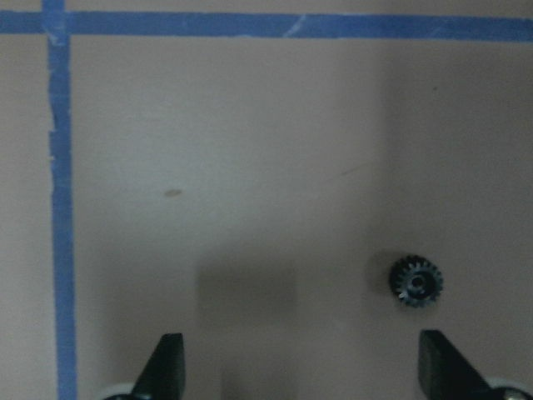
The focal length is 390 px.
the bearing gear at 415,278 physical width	2 cm
